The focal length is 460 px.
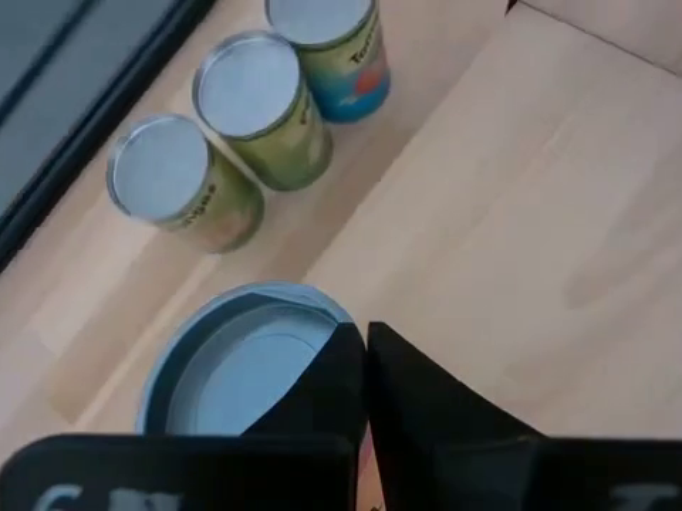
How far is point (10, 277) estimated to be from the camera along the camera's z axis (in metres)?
0.383

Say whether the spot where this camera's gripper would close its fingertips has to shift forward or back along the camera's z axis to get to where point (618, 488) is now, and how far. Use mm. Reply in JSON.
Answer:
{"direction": "back", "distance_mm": 73}

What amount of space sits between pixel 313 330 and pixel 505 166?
0.202 metres

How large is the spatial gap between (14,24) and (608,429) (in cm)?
171.2

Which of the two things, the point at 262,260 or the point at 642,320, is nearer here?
the point at 642,320

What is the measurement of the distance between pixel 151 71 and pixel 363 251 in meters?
0.264

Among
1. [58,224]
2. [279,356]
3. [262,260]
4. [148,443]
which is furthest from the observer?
[58,224]

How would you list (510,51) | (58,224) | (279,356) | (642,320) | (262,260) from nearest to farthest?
(279,356) < (642,320) < (510,51) < (262,260) < (58,224)

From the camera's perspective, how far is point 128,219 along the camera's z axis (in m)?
0.375

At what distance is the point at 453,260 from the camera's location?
27.7 centimetres

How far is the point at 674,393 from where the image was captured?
0.282 m

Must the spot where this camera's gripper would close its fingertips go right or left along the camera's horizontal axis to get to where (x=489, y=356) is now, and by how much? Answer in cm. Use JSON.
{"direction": "right", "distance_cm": 7.9}

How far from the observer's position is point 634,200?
265mm

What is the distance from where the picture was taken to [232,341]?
0.433 feet

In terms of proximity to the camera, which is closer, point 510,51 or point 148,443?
point 148,443

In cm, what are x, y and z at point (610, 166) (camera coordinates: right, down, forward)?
(15.4, -5.1, 27.1)

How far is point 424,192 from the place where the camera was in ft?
0.949

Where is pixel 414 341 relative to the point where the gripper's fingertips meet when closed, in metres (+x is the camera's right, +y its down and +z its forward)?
(0.038, 0.030, 0.161)

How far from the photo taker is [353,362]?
8.2cm

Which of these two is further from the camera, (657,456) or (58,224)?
(58,224)

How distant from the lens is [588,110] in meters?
0.280

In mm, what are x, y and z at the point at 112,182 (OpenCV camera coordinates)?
(-138, -44, 270)

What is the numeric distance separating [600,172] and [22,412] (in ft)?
1.474

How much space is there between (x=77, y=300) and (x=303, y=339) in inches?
12.45

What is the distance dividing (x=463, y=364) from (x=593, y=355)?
0.067m

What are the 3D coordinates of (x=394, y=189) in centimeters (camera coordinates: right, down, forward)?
(3.3, -4.2, 29.3)

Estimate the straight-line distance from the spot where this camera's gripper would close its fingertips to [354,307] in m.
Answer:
0.172
